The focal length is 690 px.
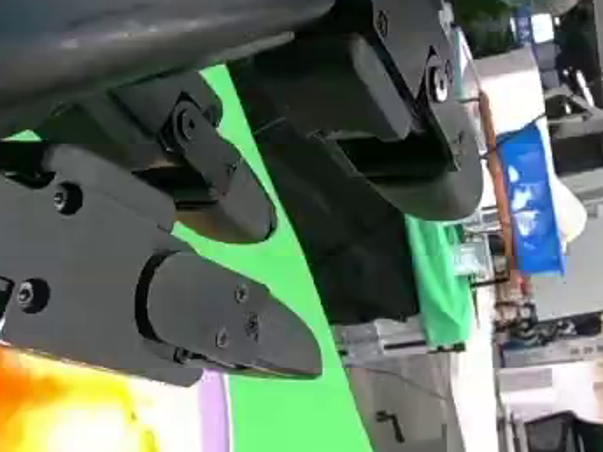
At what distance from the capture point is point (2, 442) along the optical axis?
230 mm

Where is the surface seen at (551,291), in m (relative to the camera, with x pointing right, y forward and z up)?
(0.508, 1.377, -0.134)

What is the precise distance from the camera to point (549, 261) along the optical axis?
1.073m

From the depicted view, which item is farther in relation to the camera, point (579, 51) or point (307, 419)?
point (579, 51)

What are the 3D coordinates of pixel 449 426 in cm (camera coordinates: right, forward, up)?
(25.9, 120.2, -35.2)

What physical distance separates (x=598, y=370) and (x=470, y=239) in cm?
497.8

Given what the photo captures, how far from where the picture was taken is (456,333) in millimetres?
1061

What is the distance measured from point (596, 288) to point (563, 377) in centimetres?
463.7

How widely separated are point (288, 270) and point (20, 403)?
1.256ft

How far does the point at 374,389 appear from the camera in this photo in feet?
10.510

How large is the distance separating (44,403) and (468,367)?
116.9 cm

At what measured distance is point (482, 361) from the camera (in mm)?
1535

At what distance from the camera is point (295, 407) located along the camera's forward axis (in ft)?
1.857

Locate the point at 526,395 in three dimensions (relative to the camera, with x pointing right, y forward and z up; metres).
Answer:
(1.878, 5.680, -1.415)

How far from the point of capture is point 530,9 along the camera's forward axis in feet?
4.986

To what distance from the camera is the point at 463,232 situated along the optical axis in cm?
110.5

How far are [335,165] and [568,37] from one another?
5359 mm

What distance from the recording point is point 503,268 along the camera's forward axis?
1155 mm

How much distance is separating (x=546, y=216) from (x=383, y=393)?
2285 mm
